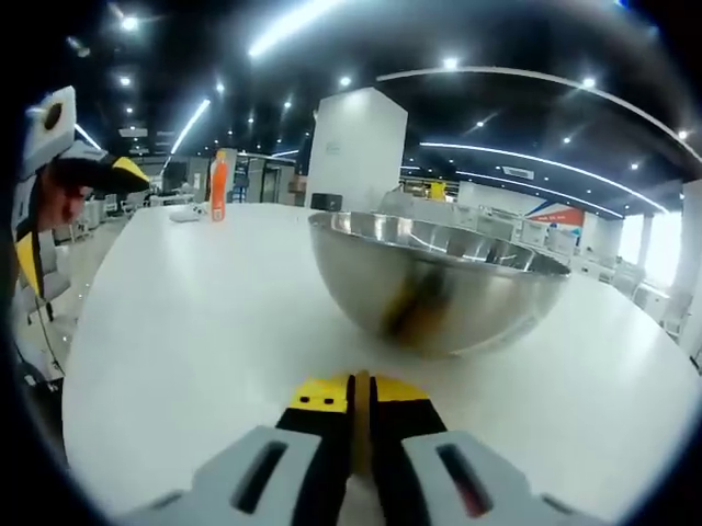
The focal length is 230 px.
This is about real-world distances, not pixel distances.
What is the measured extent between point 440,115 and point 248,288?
178.26 inches

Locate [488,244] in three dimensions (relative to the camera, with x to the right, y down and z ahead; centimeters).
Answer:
(12.5, -1.9, 20.4)

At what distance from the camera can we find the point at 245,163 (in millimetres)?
5520

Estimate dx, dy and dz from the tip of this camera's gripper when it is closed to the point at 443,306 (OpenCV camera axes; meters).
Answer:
(0.022, -0.038, -0.038)

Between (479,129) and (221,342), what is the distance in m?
4.972

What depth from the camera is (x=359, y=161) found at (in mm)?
2867

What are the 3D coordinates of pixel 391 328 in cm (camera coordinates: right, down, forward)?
(1.5, 3.2, 11.4)

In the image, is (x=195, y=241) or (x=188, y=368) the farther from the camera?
(x=195, y=241)

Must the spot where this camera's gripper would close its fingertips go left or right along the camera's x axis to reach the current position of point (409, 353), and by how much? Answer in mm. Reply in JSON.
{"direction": "right", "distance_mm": 27}

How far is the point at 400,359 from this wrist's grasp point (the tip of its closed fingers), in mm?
42

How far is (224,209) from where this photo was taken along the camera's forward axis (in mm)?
653

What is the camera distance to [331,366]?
147 mm

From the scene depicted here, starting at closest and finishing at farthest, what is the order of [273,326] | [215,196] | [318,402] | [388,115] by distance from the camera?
1. [318,402]
2. [273,326]
3. [215,196]
4. [388,115]

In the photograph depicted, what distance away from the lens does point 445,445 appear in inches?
1.93

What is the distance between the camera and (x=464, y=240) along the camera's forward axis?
221 millimetres

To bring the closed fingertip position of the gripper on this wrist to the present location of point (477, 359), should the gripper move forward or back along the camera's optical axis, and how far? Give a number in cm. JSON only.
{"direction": "forward", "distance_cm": 3.7}

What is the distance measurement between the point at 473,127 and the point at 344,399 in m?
4.891

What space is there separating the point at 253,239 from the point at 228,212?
61.4 centimetres

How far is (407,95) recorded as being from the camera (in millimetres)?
3009

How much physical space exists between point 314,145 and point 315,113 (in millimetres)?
1076

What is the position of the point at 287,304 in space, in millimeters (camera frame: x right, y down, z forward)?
(-74, 40, 222)

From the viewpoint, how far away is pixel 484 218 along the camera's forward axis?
204.6cm

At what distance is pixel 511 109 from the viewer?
246.2 centimetres

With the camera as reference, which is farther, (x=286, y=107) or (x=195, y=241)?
(x=286, y=107)

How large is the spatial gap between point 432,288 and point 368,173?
3218mm

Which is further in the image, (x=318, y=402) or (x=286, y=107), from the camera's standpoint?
(x=286, y=107)

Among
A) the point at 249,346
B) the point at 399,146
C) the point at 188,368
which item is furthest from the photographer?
the point at 399,146
